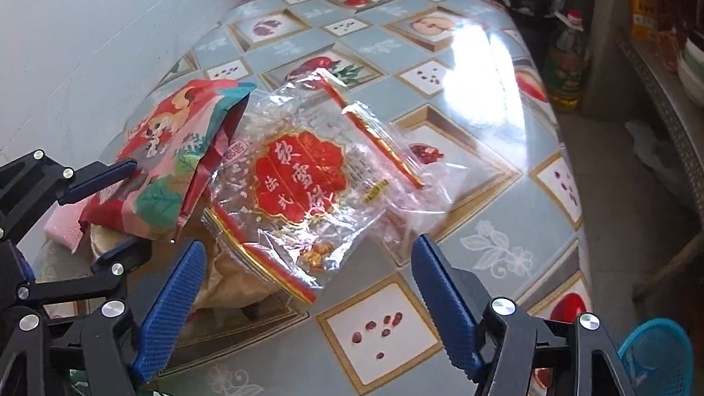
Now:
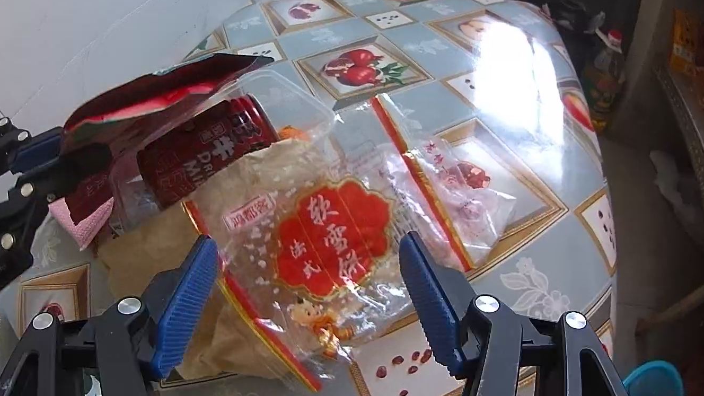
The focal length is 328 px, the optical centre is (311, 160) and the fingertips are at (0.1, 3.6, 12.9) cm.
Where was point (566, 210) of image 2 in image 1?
[521, 174]
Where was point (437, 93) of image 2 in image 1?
[391, 87]
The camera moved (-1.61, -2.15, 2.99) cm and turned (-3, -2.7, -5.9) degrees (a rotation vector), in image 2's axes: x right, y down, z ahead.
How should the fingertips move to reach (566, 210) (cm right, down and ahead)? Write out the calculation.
Match in image 1: (521, 174)
Lens distortion: too large to triangulate
Depth by eye ≈ 20.5 cm
Right of the camera ≈ 20.9 cm
Down from the camera ≈ 4.1 cm
Offset = (right, down, depth) − fingertips = (20.9, 4.1, 20.5) − (0.1, 3.6, 12.9) = (20.8, 0.5, 7.6) cm
Is that point where the fingertips would close? no
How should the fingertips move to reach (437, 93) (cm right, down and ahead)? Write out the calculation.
Match in image 1: (391, 87)
Lens distortion: too large to triangulate
Depth by eye ≈ 33.1 cm
Right of the camera ≈ 13.6 cm
Down from the camera ≈ -7.3 cm
Offset = (right, down, depth) − fingertips = (13.6, -7.3, 33.1) − (0.1, 3.6, 12.9) = (13.5, -10.9, 20.2) cm
Is that point where the fingertips would close? no
